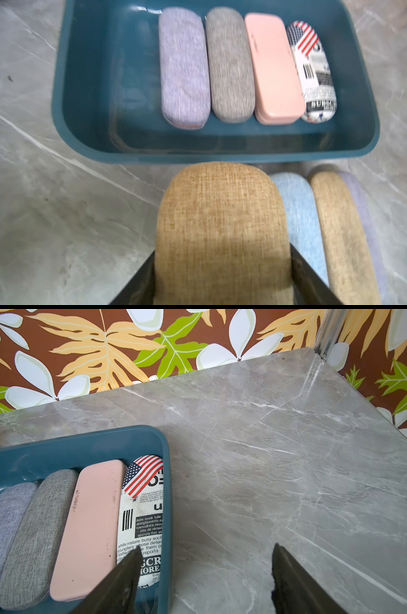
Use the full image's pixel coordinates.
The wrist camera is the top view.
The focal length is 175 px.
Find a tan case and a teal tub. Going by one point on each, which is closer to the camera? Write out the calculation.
Tan case: at (221, 221), depth ≈ 7.4 cm
Teal tub: at (105, 89), depth ≈ 21.6 cm
Compare the depths: 7.4 < 21.6
Closer to the camera: tan case
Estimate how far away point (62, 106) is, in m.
0.145
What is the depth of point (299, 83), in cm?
25.6
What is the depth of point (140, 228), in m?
0.200
